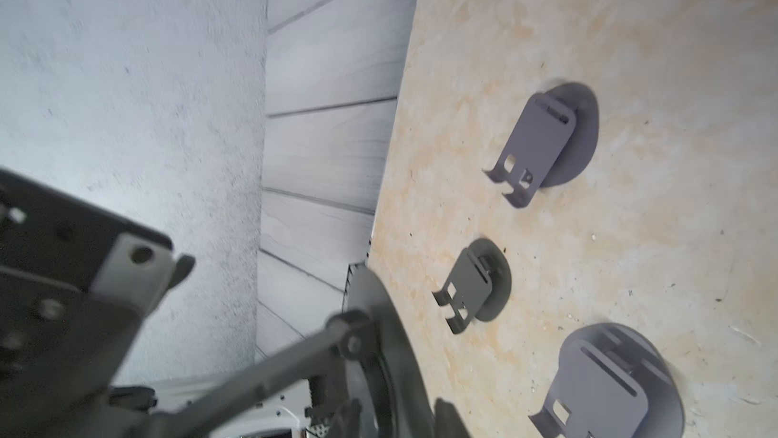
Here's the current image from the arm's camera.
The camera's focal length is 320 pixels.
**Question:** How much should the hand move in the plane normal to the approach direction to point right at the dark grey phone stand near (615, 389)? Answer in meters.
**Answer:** Right by 0.144 meters, then down by 0.097 meters.

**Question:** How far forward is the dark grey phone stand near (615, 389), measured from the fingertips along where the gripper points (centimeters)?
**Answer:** 8.5 centimeters.

